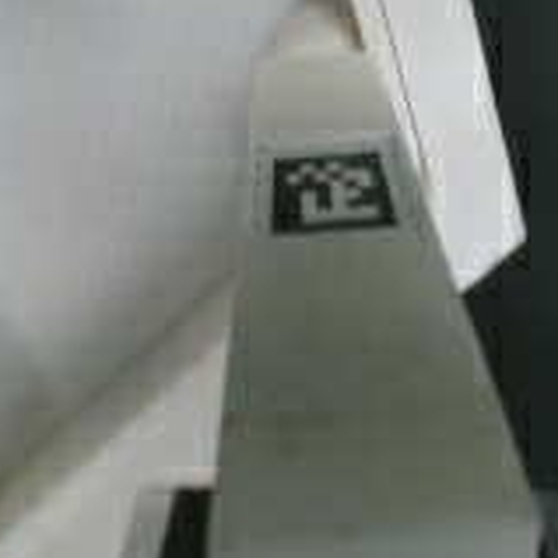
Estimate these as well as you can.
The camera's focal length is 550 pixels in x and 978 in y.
Does point column 489, row 324 lie farther from the camera than point column 377, row 5? Yes or no?

Yes.

What's the camera's distance to point column 142, row 479 (cm)? Digits only.

19.0

Calculate the distance from point column 489, row 324 to point column 394, row 85. Give it in cm. Digits only.

8.0

please estimate depth for point column 496, row 222
Give it in cm. Digits only.

15.9

In this picture, how far from the camera is point column 328, row 5 (cm)? Digits only.

16.5

Please report the distance between the lens and point column 394, row 85. Give it in cm. Digits only.

15.0

